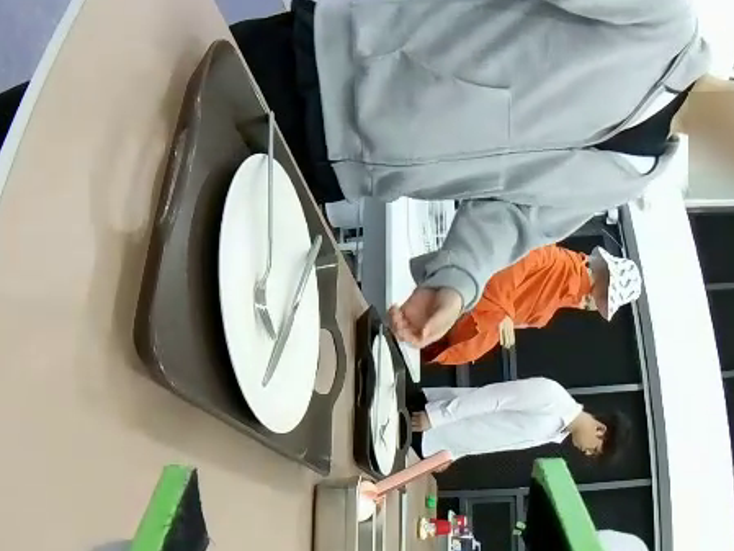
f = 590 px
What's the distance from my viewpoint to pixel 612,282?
218.4 cm

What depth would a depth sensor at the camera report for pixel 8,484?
22.5 cm

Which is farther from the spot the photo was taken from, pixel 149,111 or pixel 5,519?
pixel 149,111

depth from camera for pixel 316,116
87.6 cm

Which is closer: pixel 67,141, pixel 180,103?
pixel 67,141

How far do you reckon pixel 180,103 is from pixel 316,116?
46.0 cm

